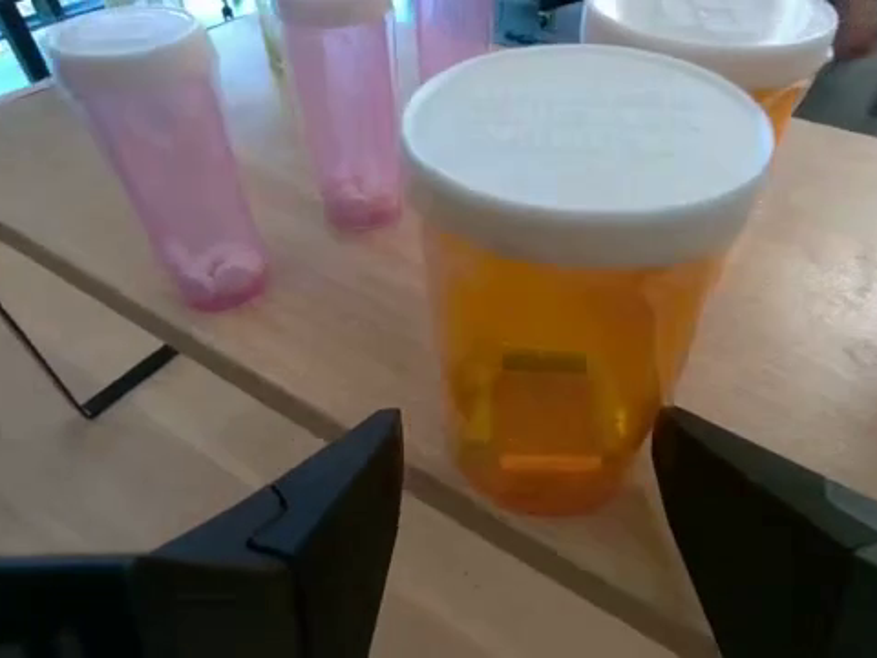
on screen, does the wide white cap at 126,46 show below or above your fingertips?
Above.
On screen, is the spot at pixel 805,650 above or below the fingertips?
Below.
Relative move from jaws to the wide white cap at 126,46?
73 millimetres left, then 66 millimetres up, then 18 millimetres forward.
